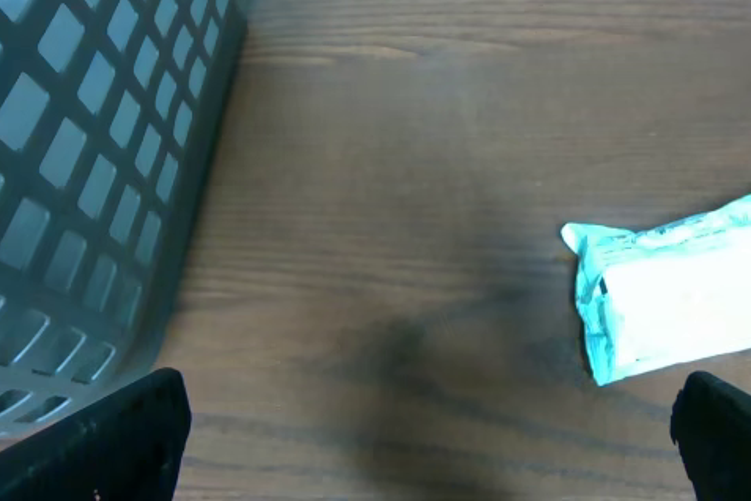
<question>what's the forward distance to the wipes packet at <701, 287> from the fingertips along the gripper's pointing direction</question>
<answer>0.13 meters</answer>
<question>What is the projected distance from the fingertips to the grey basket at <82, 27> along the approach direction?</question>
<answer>0.14 meters</answer>
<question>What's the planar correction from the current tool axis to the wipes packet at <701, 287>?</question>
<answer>right by 0.13 meters, down by 0.06 meters</answer>
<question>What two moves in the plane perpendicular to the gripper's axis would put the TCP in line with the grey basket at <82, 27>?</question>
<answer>left by 0.14 meters, up by 0.05 meters</answer>
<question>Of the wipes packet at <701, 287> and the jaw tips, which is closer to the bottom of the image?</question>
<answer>the jaw tips</answer>
